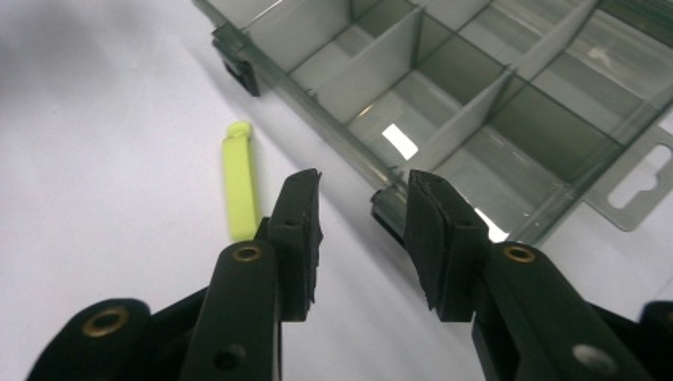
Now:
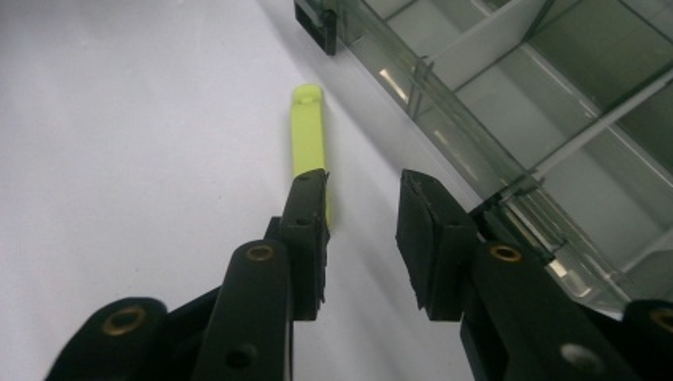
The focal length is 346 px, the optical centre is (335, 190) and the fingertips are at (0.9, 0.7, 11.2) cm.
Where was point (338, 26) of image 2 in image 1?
[256, 73]
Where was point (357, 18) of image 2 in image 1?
[266, 66]
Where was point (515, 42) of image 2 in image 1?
[402, 67]
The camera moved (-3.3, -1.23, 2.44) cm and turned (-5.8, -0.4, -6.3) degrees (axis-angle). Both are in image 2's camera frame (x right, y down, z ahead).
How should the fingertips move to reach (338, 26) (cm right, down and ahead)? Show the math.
In image 1: (256, 73)
Lens distortion: small
Corrected for the turn = (256, 73) rotated by (5.8, 0.4, 6.3) degrees = (271, 24)
Disparity in x = 271 - 338 = -67 px
Pixels from centre = 271 - 335 = -64 px
Depth = (focal length * move right - pixels from centre * move ahead) / disparity = (346 * (-3.3) - (-64) * 2.44) / (-67) = (-1141.8 - (-156.16)) / (-67) = -985.64 / (-67) = 14.7 cm
Right of the camera = (x - centre x) * depth / focal length = (338 - 335) * 14.7 / 346 = 0.1 cm
Down from the camera = (y - centre y) * depth / focal length = (26 - 190) * 14.7 / 346 = -7.0 cm
Offset = (right, down, depth) - fingertips = (0.1, -7.0, 14.7) - (0.9, 0.7, 11.2) = (-0.8, -7.7, 3.5) cm
Between the fingers? no
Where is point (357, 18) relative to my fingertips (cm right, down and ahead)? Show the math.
In image 1: (266, 66)
Lens distortion: small
Corrected for the turn = (266, 66) rotated by (5.8, 0.4, 6.3) degrees = (282, 18)
Disparity in x = 282 - 357 = -75 px
Pixels from centre = 282 - 335 = -53 px
Depth = (focal length * move right - pixels from centre * move ahead) / disparity = (346 * (-3.3) - (-53) * 2.44) / (-75) = (-1141.8 - (-129.32)) / (-75) = -1012.48 / (-75) = 13.5 cm
Right of the camera = (x - centre x) * depth / focal length = (357 - 335) * 13.5 / 346 = 0.9 cm
Down from the camera = (y - centre y) * depth / focal length = (18 - 190) * 13.5 / 346 = -6.7 cm
Offset = (right, down, depth) - fingertips = (0.9, -6.7, 13.5) - (0.9, 0.7, 11.2) = (0.0, -7.4, 2.3) cm
Between the fingers? no
